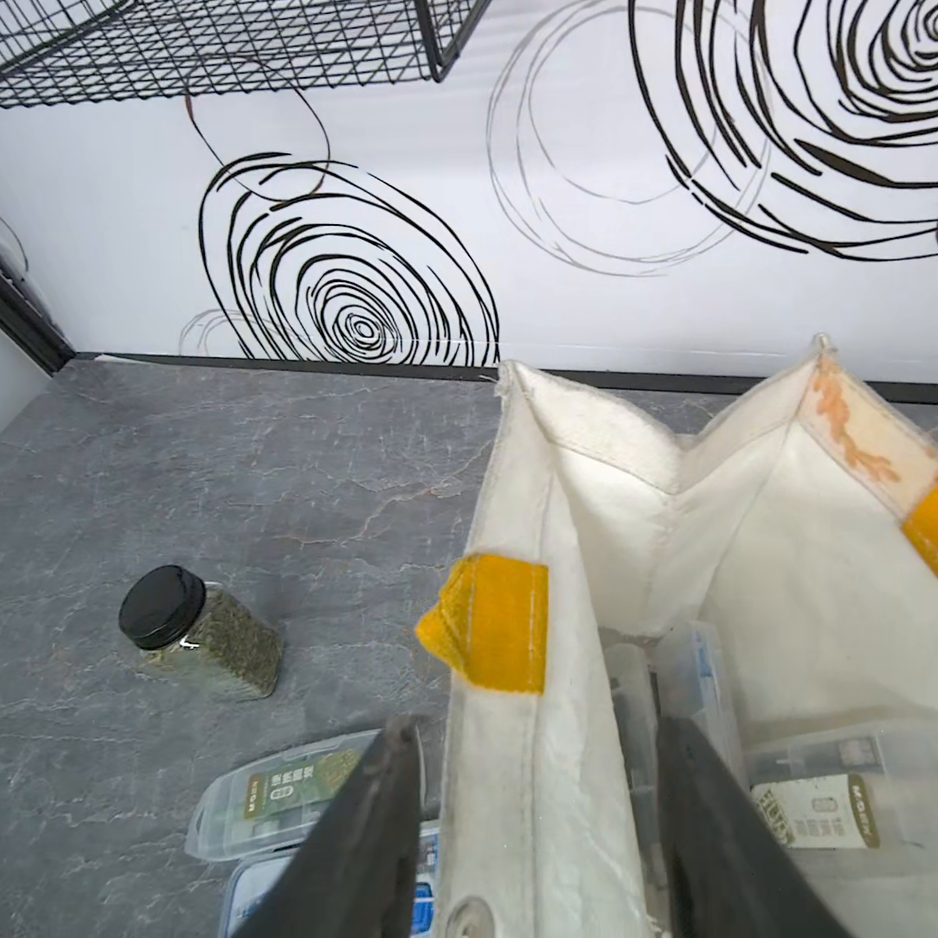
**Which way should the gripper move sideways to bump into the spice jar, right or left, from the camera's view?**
Left

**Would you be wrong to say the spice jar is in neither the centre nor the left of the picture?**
Yes

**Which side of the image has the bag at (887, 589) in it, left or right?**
Right

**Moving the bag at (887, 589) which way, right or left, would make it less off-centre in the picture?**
Left

